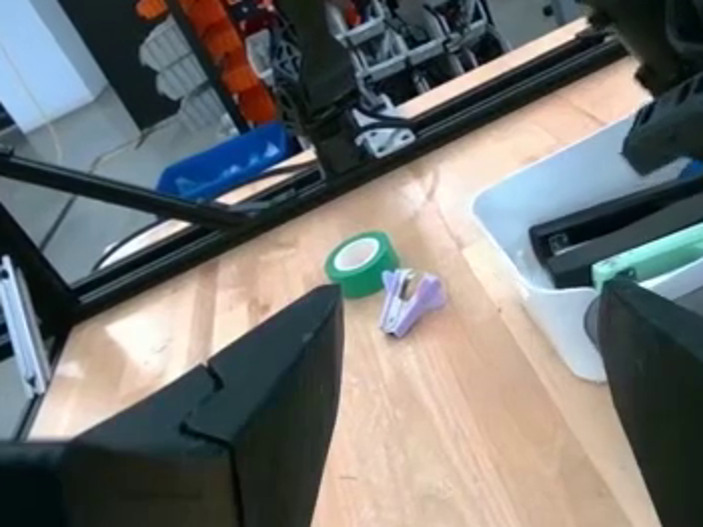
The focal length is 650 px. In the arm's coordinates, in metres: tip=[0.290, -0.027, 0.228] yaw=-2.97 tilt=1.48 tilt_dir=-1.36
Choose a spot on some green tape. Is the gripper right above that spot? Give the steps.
Green tape: at (361, 259)
Where the gripper would land: below the image
Error right in the image ≈ -0.138 m
Error up in the image ≈ 0.379 m
Image right, in the arm's axes = (cos(yaw), sin(yaw)) = (cos(-2.97), sin(-2.97)) = (-0.985, -0.171)
Image up, in the arm's axes = (-sin(yaw), cos(yaw)) = (0.171, -0.985)
Move = error right × image right + error up × image up = -0.138 × (-0.985, -0.171) + 0.379 × (0.171, -0.985) = (0.201, -0.350) m
Target = tip + move = (0.290, -0.027) + (0.201, -0.350) = (0.491, -0.377) m
Distance to move = √(0.201² + (-0.350)²) = 0.404 m
Lined up (within 0.02 m)? 0.404 ≥ 0.02, so no
